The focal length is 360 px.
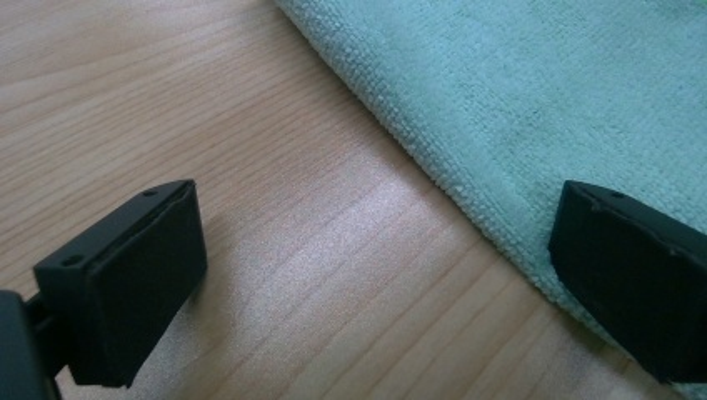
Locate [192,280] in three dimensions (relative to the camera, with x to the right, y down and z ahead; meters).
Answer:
(-0.037, 0.019, 0.083)

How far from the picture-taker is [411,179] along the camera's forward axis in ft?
0.351

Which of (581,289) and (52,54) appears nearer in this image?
(581,289)

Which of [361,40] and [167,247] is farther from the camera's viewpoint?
[361,40]

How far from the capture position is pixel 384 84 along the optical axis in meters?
0.097

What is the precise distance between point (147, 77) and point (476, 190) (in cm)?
11.1

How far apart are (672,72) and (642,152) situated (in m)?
0.038

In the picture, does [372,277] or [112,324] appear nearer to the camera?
[112,324]

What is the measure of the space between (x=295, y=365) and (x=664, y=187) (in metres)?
0.107

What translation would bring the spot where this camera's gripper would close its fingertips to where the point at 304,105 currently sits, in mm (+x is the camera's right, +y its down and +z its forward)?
(-26, -33, 6)

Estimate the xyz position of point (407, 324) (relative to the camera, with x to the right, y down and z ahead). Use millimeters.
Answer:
(14, 31, 91)

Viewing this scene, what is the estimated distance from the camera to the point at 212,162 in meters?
0.108

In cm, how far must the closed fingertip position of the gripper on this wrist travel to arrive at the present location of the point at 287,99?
4.7

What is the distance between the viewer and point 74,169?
0.106 m

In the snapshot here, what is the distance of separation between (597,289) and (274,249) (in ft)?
0.250

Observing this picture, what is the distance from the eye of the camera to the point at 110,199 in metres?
0.102

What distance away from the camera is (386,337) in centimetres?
9.0

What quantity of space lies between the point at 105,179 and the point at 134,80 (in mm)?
37

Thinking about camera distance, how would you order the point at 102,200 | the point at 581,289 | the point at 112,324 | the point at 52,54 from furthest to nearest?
the point at 52,54
the point at 102,200
the point at 581,289
the point at 112,324

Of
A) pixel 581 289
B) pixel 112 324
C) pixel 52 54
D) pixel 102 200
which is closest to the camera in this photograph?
pixel 112 324

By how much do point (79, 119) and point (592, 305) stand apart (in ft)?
0.492

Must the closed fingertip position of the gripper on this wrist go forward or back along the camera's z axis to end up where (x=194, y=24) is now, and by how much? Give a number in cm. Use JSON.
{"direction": "forward", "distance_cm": 1.9}

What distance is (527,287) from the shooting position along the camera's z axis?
3.70 inches

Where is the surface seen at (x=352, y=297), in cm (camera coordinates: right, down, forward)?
(0.0, 2.5, 9.4)

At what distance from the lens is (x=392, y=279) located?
0.096 metres

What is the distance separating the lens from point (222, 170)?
0.351ft

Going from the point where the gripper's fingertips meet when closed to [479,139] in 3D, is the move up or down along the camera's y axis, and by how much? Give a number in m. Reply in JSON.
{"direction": "up", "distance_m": 0.019}
